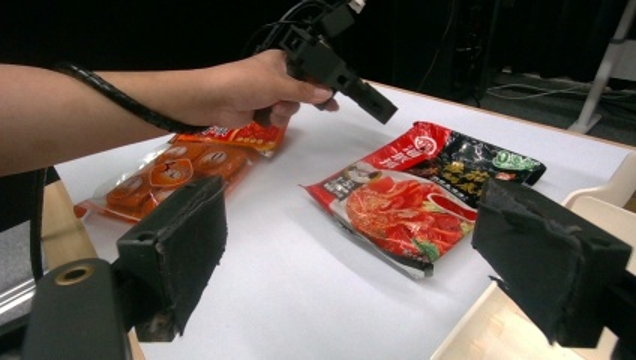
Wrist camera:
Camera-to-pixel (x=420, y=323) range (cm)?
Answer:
24.0 centimeters.
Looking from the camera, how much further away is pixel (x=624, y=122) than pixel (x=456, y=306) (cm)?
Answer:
124.4 centimeters.
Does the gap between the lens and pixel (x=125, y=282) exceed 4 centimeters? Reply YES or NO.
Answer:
YES.
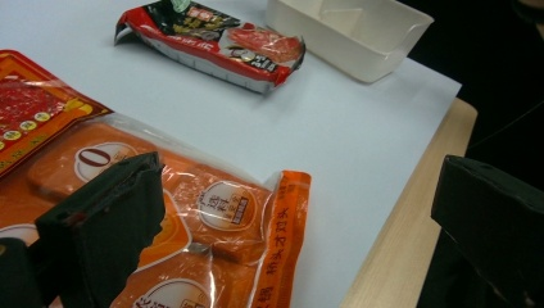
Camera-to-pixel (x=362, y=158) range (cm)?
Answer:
27.6 centimeters.
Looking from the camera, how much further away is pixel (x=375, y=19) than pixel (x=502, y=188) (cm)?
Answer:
39.8 centimeters.
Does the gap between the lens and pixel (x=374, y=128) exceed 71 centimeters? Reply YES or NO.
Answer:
NO.
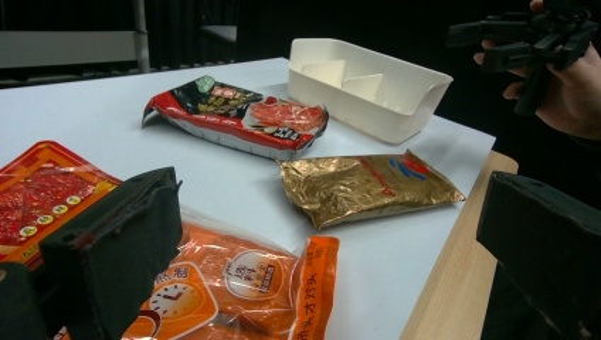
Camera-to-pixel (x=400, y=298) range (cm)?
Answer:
21.6 centimeters.
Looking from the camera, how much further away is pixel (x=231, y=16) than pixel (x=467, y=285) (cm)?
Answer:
220.1 centimeters.
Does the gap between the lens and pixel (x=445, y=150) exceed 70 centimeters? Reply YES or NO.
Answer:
NO.
